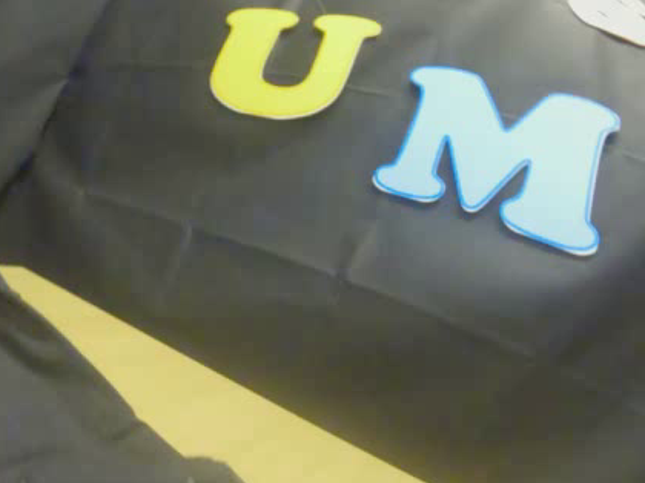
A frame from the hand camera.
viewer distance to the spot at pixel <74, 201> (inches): 42.0
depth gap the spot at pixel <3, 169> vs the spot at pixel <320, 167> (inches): 8.2
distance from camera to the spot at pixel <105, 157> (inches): 42.3
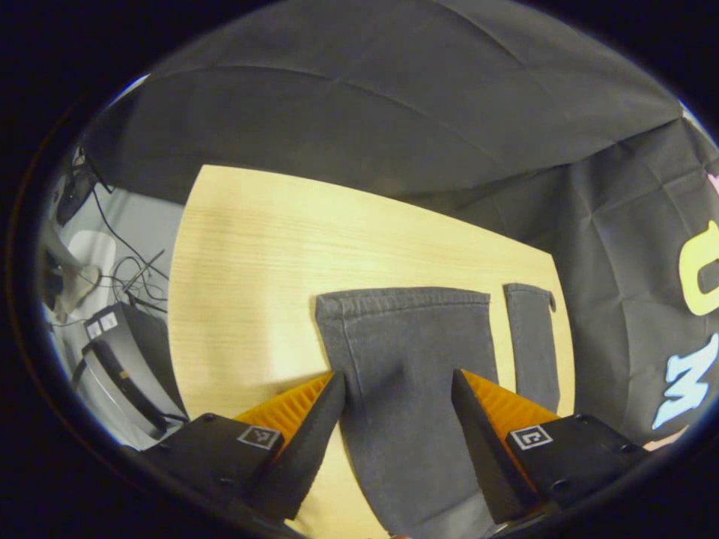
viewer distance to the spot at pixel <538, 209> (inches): 34.4
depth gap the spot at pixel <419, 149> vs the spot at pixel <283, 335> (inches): 23.0
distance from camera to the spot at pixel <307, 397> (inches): 4.3
